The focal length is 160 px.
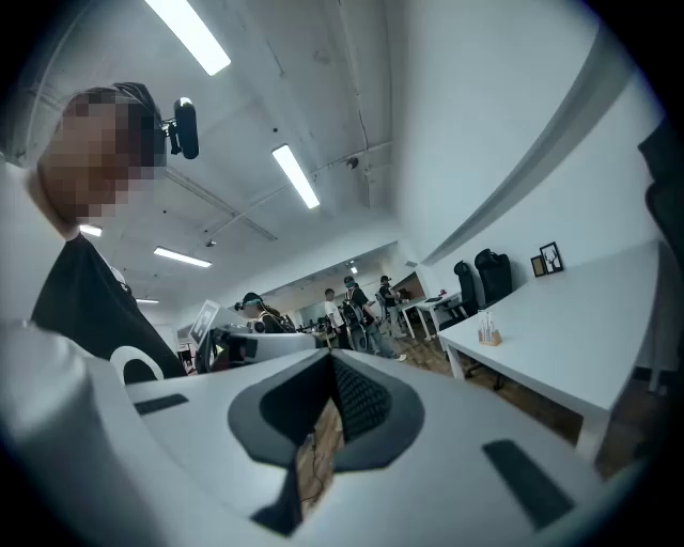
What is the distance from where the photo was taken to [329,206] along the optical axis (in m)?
3.280

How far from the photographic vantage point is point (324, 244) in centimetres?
375.4

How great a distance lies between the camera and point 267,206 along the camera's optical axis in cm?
289.0

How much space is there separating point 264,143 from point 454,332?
2849mm

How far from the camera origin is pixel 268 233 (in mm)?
3710

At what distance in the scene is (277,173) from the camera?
2303mm

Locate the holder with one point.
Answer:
(490, 333)

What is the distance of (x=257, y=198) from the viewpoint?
2.658 metres

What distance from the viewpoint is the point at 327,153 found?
2.072m

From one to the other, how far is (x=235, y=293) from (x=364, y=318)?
3.639m

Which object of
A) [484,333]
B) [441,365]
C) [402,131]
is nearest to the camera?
[484,333]

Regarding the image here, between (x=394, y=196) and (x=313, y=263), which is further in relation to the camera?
(x=313, y=263)

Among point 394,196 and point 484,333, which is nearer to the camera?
point 484,333

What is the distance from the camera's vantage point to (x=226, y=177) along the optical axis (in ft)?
6.535

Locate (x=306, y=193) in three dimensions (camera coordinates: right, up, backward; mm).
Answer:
(-468, 1164, -2199)

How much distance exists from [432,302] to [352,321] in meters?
1.324

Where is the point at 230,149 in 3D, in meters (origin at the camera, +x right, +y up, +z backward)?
(-1.435, 1.660, -1.596)

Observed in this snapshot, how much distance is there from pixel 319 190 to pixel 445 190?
81.15 inches
